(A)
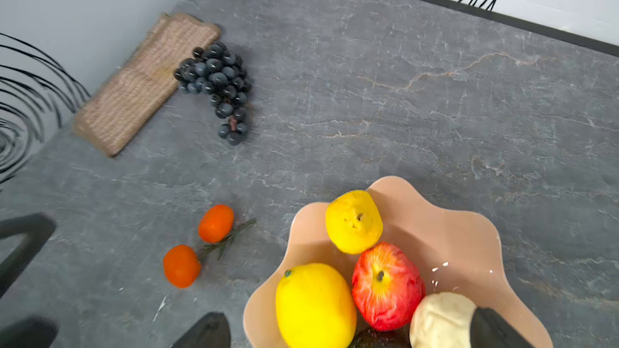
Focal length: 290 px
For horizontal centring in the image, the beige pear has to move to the left.
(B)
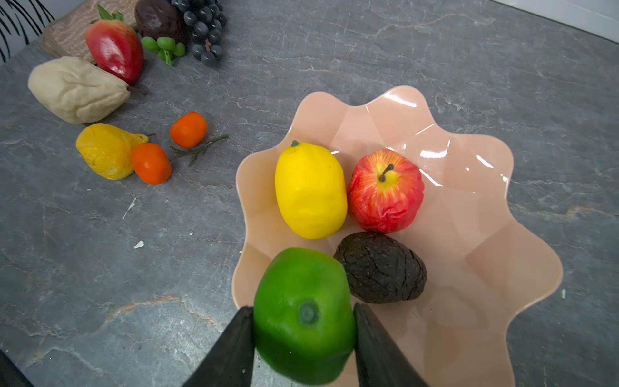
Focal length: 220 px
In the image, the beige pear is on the left.
